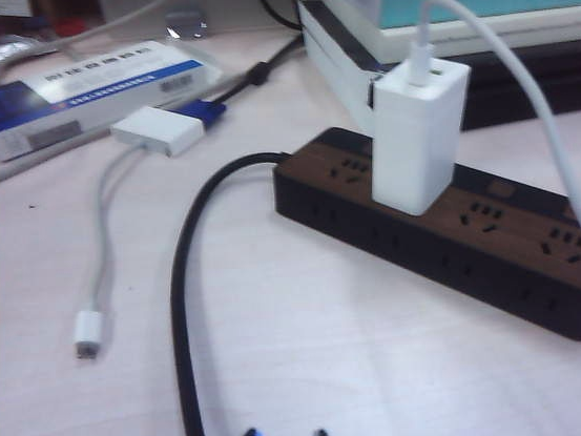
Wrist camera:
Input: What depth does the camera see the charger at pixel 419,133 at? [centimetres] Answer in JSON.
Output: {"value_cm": 22.8}
